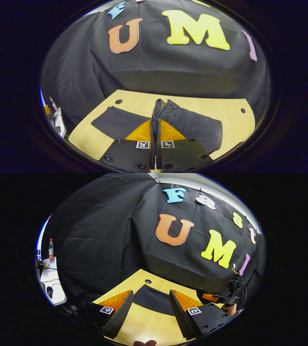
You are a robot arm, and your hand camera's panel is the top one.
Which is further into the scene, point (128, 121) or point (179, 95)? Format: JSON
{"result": "point (179, 95)"}

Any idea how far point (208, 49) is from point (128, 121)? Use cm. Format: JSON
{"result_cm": 54.6}

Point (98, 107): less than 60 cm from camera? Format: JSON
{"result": true}

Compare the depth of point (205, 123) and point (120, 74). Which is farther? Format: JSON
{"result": "point (120, 74)"}

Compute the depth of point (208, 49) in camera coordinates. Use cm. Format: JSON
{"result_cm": 26.6}

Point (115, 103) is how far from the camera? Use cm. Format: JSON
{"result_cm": 44.9}

